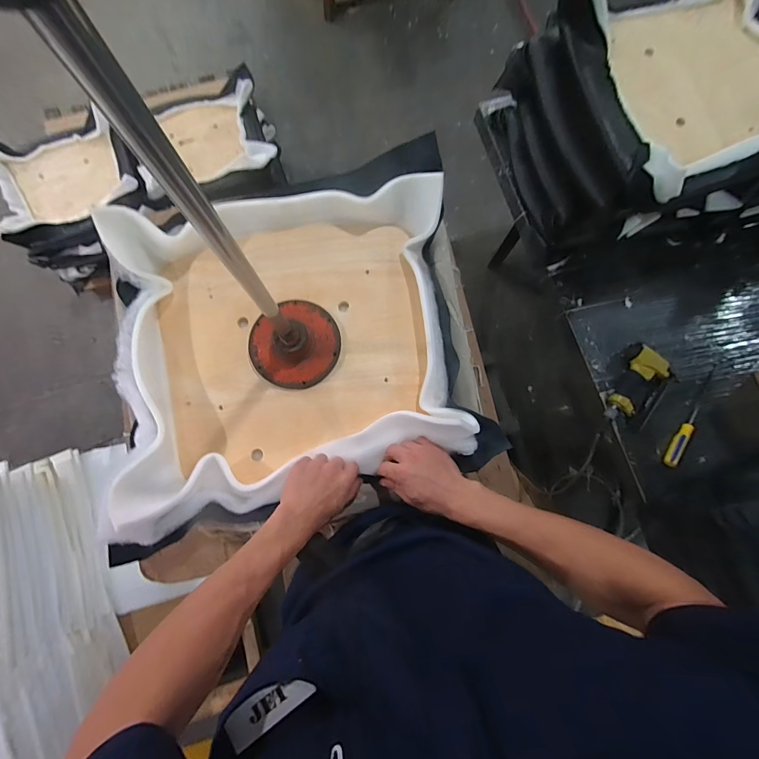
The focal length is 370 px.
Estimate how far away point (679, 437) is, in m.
0.920
